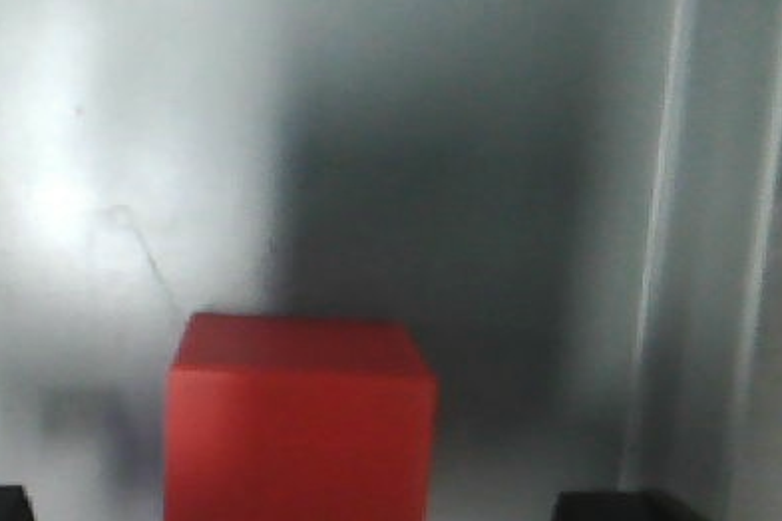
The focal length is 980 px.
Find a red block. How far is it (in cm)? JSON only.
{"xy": [301, 420], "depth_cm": 13.1}
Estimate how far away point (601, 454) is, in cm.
16.7
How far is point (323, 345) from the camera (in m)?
0.146
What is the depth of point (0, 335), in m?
0.166
